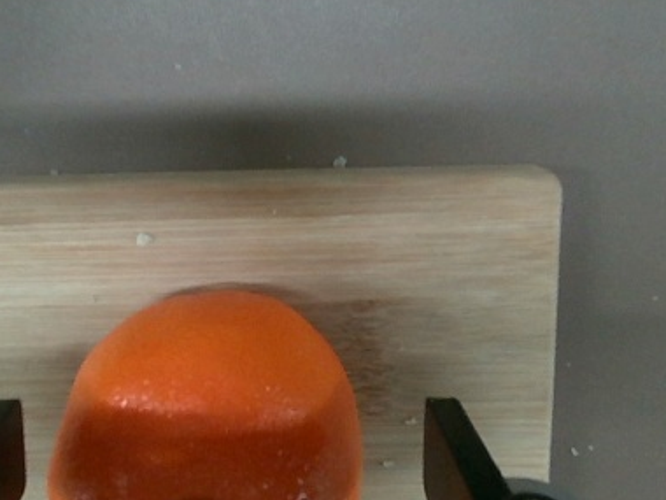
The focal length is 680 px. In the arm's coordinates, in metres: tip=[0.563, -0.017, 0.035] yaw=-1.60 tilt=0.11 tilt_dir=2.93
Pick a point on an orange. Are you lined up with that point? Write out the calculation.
Orange: at (211, 451)
Where the gripper would land: (225, 413)
Offset right in the image ≈ 0.000 m
Offset up in the image ≈ 0.007 m (measured in the arm's xy plane; from this camera angle, the point appears below the landing spot)
Image right, in the arm's axes = (cos(yaw), sin(yaw)) = (cos(-1.60), sin(-1.60)) = (-0.029, -1.000)
Image up, in the arm's axes = (-sin(yaw), cos(yaw)) = (1.000, -0.029)
Move = offset right · image right + offset up · image up = 0.000 · (-0.029, -1.000) + 0.007 · (1.000, -0.029) = (0.007, 0.000) m
New position = tip + move = (0.563, -0.017) + (0.007, 0.000) = (0.570, -0.017) m
Length of the move = √(0.007² + 0.000²) = 0.007 m
Lined up (within 0.02 m)? 0.007 < 0.02, so yes
